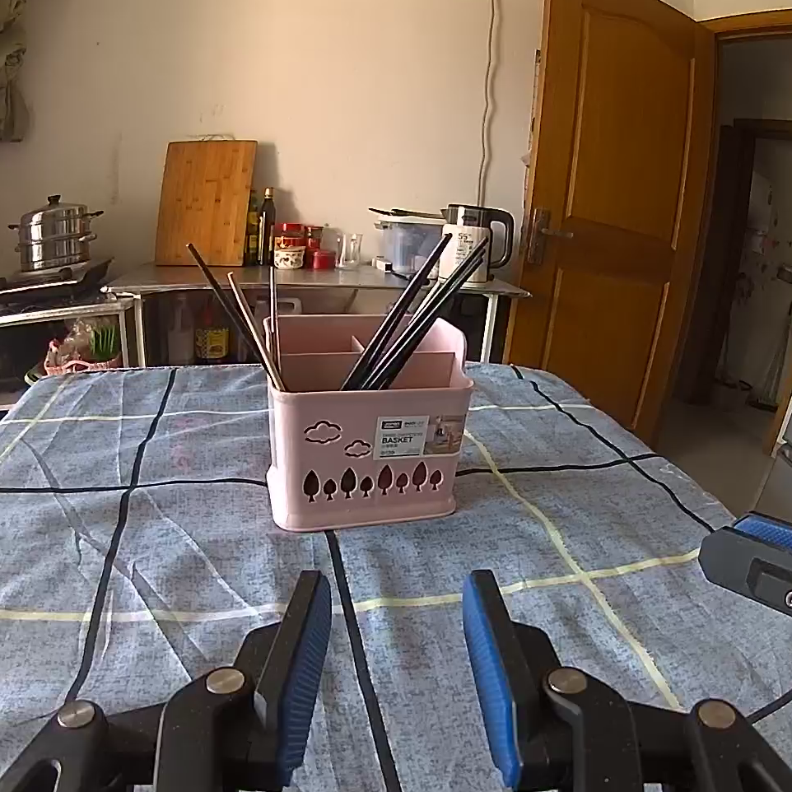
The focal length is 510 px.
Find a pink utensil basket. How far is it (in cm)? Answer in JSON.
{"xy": [354, 458], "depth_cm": 36.6}
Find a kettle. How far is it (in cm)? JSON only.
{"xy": [468, 225], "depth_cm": 131.7}
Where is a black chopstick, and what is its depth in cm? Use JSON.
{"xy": [440, 295], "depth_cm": 32.2}
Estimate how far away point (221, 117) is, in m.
1.347
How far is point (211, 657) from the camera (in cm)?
25.5
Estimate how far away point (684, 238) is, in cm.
157.7
